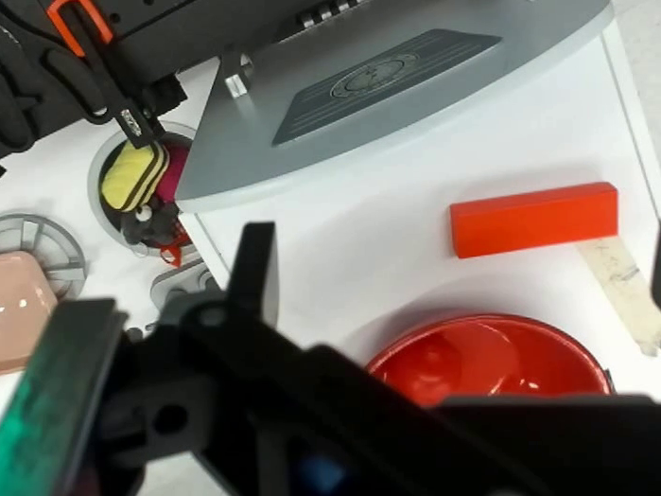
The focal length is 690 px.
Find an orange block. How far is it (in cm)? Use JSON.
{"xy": [557, 216], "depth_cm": 38.9}
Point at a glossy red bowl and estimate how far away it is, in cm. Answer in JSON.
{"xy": [473, 355], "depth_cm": 41.5}
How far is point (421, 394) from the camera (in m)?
0.401
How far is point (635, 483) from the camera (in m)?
0.082
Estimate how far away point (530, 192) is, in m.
0.398
